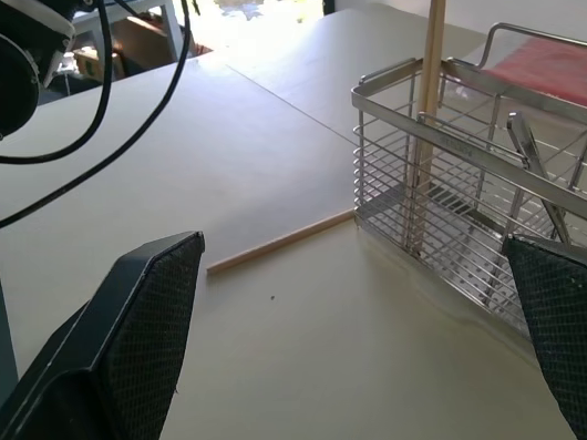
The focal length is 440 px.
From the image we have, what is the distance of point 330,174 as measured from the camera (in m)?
0.475

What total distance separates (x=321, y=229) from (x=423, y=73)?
161mm

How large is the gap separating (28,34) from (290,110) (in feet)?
1.264

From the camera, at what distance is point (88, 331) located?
61 millimetres

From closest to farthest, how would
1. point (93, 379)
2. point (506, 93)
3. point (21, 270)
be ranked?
point (93, 379), point (506, 93), point (21, 270)

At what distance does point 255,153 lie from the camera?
521 millimetres

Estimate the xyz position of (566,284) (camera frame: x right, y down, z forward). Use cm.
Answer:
(4.9, 1.2, 7.9)

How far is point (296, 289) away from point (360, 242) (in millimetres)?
77

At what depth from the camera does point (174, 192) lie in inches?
18.57

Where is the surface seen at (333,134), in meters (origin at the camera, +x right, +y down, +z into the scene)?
(0.050, -0.105, 0.539)

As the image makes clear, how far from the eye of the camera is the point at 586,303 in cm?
7.4

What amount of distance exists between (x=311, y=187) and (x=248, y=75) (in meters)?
0.323

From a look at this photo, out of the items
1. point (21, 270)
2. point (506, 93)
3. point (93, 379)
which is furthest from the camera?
point (21, 270)

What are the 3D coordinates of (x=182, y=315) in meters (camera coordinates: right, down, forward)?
(-0.022, 0.019, 0.085)

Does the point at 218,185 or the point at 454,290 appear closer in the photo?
the point at 454,290

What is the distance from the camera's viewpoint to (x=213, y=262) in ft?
1.282

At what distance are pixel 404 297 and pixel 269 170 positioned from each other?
0.723 feet

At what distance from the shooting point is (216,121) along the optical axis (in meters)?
0.592

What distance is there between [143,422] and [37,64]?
25.7 centimetres

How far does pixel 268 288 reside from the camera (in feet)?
1.188

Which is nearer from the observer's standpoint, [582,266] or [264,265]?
[582,266]

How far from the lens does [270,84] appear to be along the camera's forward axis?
666mm

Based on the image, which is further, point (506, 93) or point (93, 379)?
point (506, 93)
